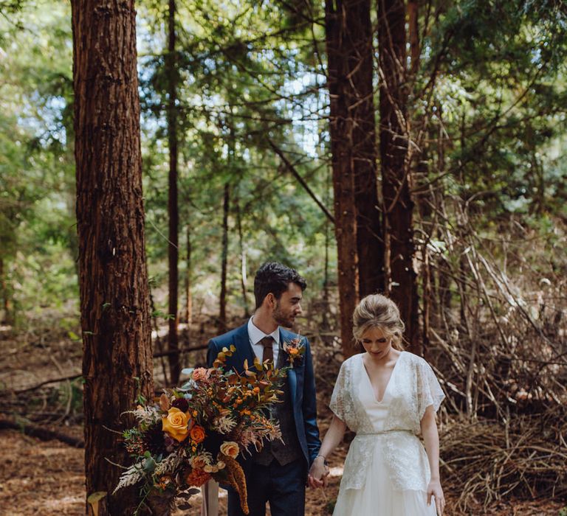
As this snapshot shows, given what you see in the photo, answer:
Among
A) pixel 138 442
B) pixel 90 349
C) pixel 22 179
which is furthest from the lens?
pixel 22 179

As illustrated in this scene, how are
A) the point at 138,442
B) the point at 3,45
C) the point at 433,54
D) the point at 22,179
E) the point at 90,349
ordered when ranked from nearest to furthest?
1. the point at 138,442
2. the point at 90,349
3. the point at 433,54
4. the point at 3,45
5. the point at 22,179

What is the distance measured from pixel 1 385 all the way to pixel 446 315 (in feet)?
29.2

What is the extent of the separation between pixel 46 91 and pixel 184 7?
9.21 ft

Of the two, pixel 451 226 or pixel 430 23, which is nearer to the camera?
pixel 451 226

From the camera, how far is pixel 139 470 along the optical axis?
9.30ft

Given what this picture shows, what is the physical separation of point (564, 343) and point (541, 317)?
1.32 ft

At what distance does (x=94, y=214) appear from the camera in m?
3.62

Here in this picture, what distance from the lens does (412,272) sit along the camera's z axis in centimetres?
701

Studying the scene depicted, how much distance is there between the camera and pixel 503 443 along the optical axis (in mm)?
6043

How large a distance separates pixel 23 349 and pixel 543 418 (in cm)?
1224

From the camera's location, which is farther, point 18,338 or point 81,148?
point 18,338

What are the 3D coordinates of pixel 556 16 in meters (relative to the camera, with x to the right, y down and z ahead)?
(2.89, -2.56, 5.84)

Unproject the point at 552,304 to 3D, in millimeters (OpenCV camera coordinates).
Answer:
(3433, 598, 7031)

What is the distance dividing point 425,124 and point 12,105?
13.2 m

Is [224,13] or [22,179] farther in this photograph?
[22,179]

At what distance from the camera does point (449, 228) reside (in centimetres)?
778

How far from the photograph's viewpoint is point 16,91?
14.7 meters

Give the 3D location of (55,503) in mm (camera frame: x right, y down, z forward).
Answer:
(-2645, 2860, 6402)

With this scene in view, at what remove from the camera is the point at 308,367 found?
11.8 feet

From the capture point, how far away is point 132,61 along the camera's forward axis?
3799 mm

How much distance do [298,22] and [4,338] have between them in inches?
472

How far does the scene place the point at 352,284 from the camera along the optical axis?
6539mm
